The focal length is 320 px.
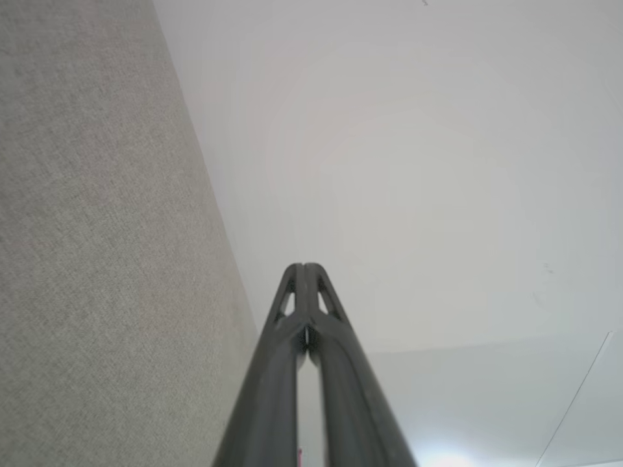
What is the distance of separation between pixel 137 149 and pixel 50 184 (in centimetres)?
8.9

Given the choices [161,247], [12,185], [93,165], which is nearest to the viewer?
[12,185]

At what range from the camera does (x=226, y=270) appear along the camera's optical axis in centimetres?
40.7

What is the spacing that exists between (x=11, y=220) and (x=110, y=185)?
0.072 m

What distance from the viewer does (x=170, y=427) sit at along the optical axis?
0.246 meters

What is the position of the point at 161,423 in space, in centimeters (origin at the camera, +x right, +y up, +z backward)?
(-11.1, -14.2, -23.7)

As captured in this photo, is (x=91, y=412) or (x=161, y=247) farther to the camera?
(x=161, y=247)

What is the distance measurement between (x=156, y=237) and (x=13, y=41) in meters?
0.149

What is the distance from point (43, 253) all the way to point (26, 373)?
0.187 ft

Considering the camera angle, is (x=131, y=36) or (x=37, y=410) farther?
(x=131, y=36)

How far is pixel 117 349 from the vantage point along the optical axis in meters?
0.199

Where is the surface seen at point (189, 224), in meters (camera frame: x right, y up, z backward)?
(-0.123, 0.010, -0.319)

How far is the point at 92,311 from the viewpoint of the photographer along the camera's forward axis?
0.598 ft

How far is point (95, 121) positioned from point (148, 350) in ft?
0.530

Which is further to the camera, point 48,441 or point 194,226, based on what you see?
point 194,226

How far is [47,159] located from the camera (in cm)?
16.2

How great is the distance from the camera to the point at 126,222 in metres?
0.221

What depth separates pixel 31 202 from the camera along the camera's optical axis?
0.152m

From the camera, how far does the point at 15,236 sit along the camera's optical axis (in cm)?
14.2

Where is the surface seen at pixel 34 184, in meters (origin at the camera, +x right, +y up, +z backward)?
(-0.139, 0.024, -0.154)

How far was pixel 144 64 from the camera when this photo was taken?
263 mm

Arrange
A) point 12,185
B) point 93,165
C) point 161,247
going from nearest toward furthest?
point 12,185 → point 93,165 → point 161,247
